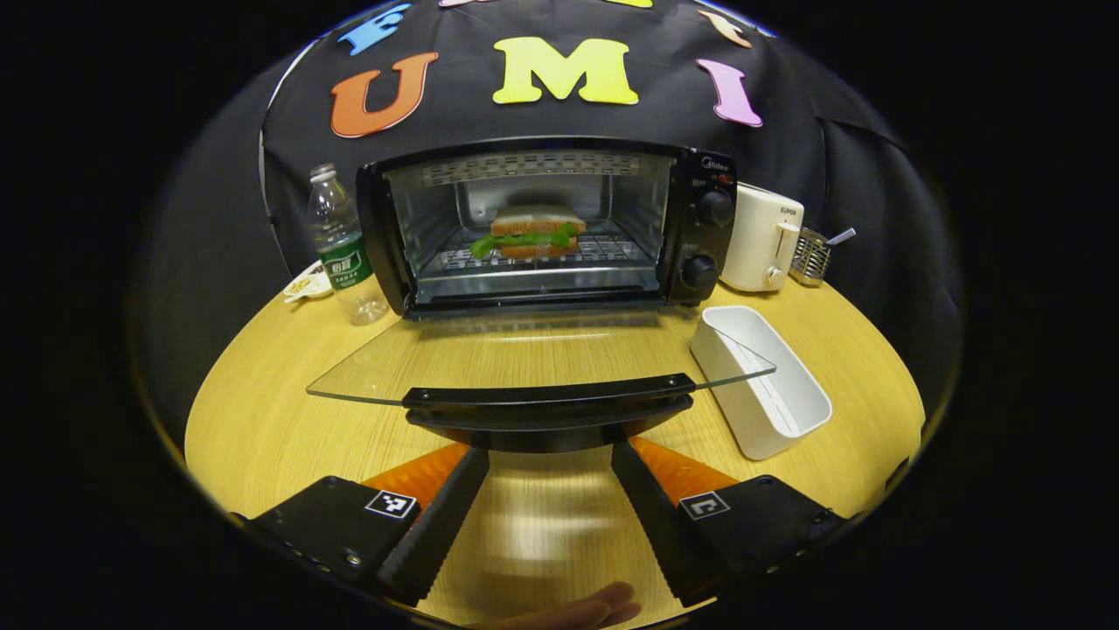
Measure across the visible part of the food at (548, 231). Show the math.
Real size ≈ 9.6 cm
Edge pixels: (490, 231), (583, 231)
Size in pixels = 583 - 490 = 93 px
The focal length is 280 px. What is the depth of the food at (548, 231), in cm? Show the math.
Distance from the camera = focal length × real size / size in pixels = 280 × 9.6 / 93 = 28.9 cm
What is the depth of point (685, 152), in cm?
16.7
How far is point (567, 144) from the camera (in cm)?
16.7
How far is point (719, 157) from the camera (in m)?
0.164
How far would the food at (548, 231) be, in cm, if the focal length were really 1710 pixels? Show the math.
Distance from the camera = focal length × real size / size in pixels = 1710 × 9.6 / 93 = 176.5 cm
